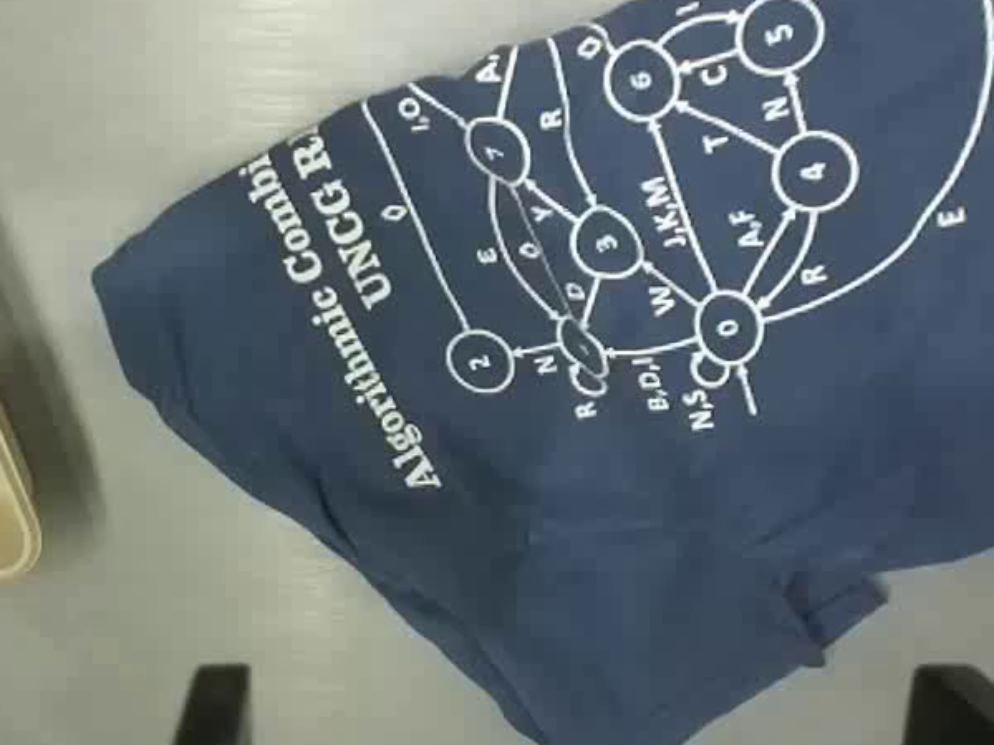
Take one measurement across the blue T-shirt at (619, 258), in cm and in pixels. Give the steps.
Physical size ≈ 28.0 cm
Endpoints: (495, 52), (843, 631)
Size in the image = √((843 - 495)² + (631 - 52)²) = 676 px
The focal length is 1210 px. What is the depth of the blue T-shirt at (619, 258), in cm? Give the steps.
Depth = focal length · physical size / size in the image = 1210 · 28.0 / 676 = 50.1 cm
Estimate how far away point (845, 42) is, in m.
0.406
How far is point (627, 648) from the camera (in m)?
0.543
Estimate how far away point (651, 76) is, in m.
0.426
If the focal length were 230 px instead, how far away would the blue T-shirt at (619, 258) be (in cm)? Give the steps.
Depth = focal length · physical size / size in the image = 230 · 28.0 / 676 = 9.5 cm
